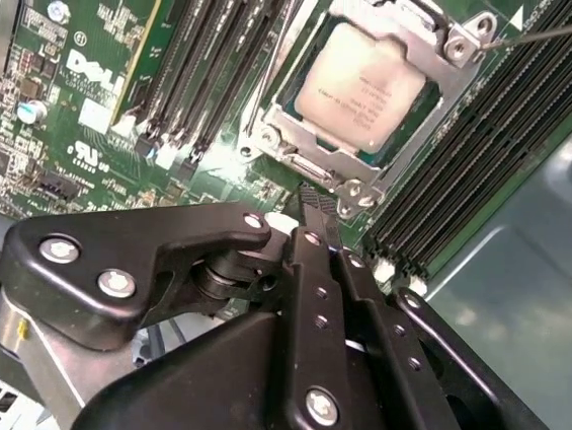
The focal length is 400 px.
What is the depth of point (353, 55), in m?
0.157
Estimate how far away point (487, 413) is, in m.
0.094
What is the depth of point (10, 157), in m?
0.192
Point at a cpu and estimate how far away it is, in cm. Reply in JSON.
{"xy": [364, 85], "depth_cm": 16.2}
